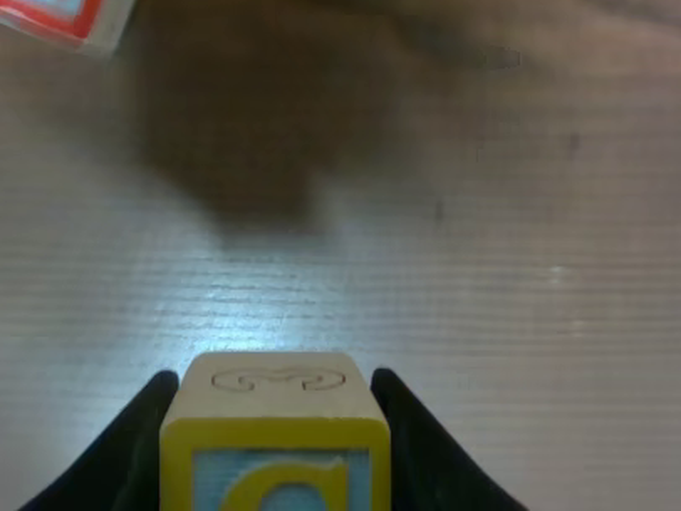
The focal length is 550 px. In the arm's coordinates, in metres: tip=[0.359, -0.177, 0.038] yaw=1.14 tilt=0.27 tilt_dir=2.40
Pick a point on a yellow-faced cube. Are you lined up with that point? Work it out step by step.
Yellow-faced cube: pixel (274, 429)
Spot straight below the gripper: (246, 303)
Offset right in the picture: about -0.001 m
Offset up in the picture: about 0.011 m (as if seen from straight overhead; perspective puts the point's pixel below the landing spot)
Picture right, in the arm's axes = (cos(yaw), sin(yaw)) = (cos(1.14), sin(1.14)) = (0.418, 0.909)
Picture up, in the arm's axes = (-sin(yaw), cos(yaw)) = (-0.909, 0.418)
Move = offset right * picture right + offset up * picture up = -0.001 * (0.418, 0.909) + 0.011 * (-0.909, 0.418) = (-0.010, 0.004) m
Target = tip + move = (0.359, -0.177) + (-0.010, 0.004) = (0.349, -0.173) m
Distance to move = sqrt((-0.010)^2 + 0.004^2) = 0.011 m
Lined up (within 0.02 m)? 0.011 < 0.02, so yes
